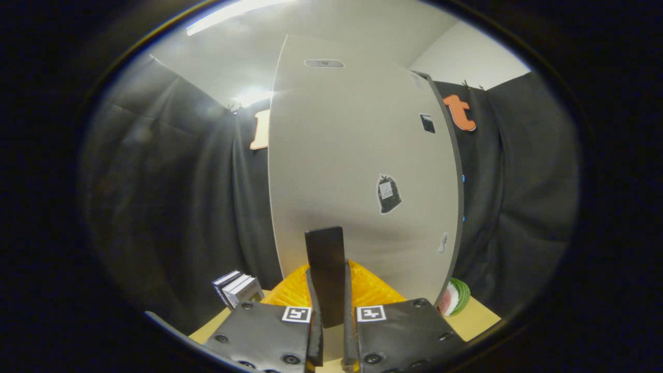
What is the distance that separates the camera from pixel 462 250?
2.257 feet

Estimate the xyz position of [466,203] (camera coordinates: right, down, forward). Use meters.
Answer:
(0.661, 0.058, 0.673)

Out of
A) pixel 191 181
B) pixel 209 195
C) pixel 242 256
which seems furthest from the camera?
pixel 242 256

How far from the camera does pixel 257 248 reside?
879mm

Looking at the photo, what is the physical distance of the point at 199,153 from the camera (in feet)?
2.101

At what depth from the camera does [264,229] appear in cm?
87.1

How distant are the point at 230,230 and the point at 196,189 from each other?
1.144 ft

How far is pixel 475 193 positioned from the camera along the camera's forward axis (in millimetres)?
657

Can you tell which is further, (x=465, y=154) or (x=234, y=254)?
(x=234, y=254)

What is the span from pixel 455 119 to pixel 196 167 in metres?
1.353

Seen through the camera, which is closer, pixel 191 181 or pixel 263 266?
pixel 191 181

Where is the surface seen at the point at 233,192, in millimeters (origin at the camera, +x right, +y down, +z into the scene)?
(-622, -2, 894)

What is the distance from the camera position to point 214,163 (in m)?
0.761

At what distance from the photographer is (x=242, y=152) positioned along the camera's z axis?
909 millimetres

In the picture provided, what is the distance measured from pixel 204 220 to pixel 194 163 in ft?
1.084

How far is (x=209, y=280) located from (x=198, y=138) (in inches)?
32.69

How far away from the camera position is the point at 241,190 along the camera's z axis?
890mm
